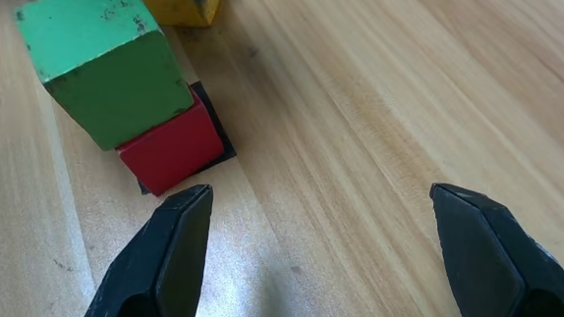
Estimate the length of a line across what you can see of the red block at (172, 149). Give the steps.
Real size ≈ 4.1 cm
Edge pixels: (138, 177), (211, 119)
Apparent size = √((211 - 138)² + (177 - 119)²) = 93 px
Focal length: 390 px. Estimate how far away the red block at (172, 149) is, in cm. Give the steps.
Distance = focal length × real size / apparent size = 390 × 4.1 / 93 = 17.2 cm
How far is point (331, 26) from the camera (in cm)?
23.2
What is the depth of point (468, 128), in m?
0.191
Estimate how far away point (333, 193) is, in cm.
17.9
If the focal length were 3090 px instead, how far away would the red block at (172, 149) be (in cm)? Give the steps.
Distance = focal length × real size / apparent size = 3090 × 4.1 / 93 = 136.2 cm
